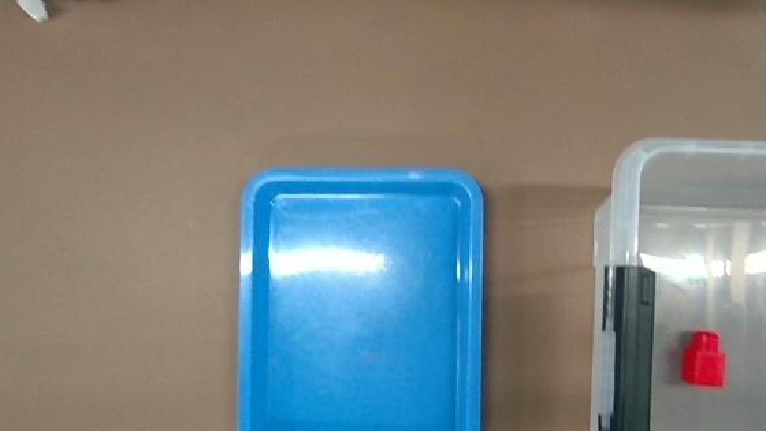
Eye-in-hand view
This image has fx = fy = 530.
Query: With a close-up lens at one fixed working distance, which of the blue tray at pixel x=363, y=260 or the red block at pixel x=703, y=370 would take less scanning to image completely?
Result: the red block
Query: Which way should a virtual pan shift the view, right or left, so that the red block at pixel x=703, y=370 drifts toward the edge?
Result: left
